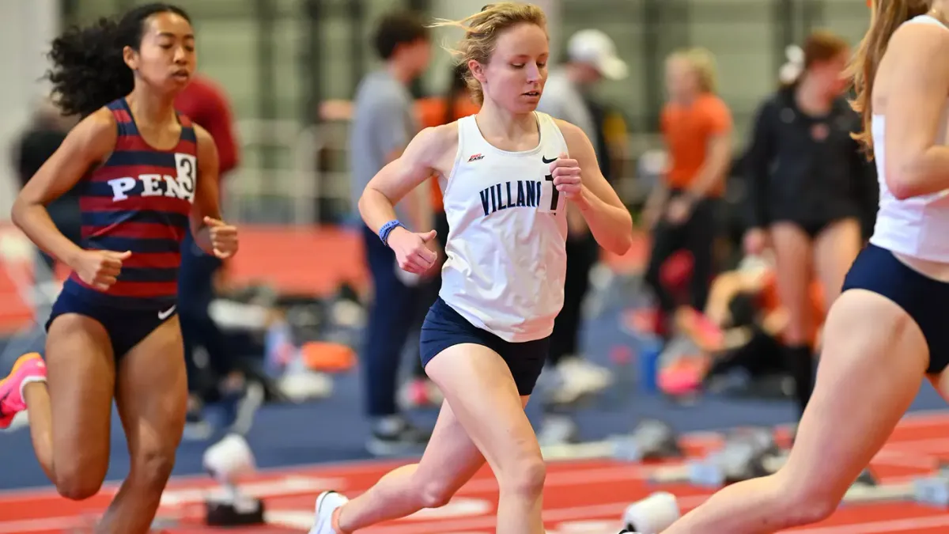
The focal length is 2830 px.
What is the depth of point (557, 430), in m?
16.391
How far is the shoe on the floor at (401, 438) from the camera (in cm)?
1637.5
